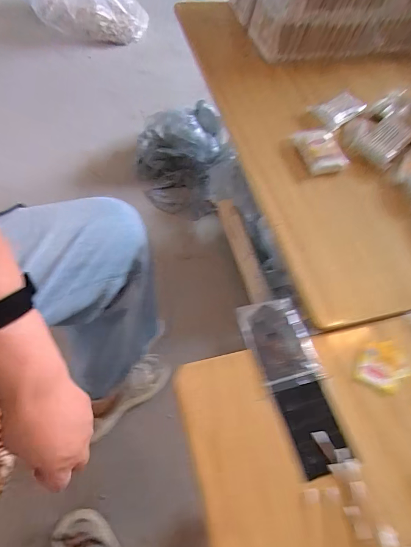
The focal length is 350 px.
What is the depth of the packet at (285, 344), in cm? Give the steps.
Edges: (263, 302), (294, 386)
Real span ≈ 10.1 cm
Span in the image = √((294 - 263)² + (386 - 302)²) = 90 px
Depth = focal length × real span / span in the image = 350 × 10.1 / 90 = 39.3 cm
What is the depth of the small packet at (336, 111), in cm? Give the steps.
Edges: (320, 123), (366, 103)
Real span ≈ 8.4 cm
Span in the image = √((366 - 320)² + (123 - 103)²) = 50 px
Depth = focal length × real span / span in the image = 350 × 8.4 / 50 = 58.8 cm
